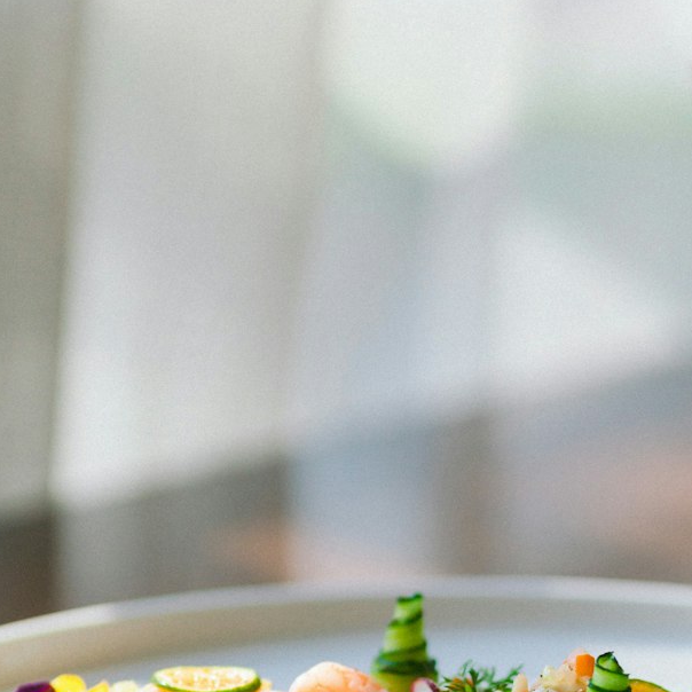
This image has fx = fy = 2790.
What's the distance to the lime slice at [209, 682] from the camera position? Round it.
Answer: The camera is 26 in from the lime slice at [209, 682].
